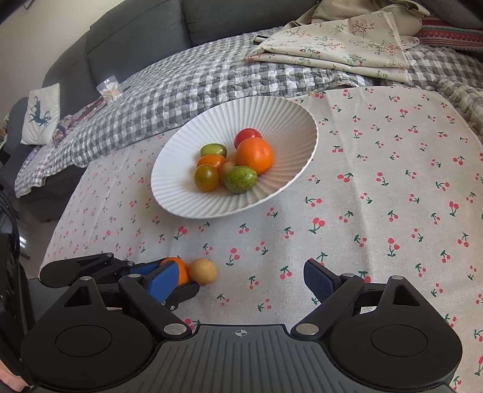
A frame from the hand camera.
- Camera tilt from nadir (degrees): 43
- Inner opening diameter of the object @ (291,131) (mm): 197
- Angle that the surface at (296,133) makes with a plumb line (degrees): 64
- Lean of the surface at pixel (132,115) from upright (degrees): 61
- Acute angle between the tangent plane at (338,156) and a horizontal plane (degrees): 0
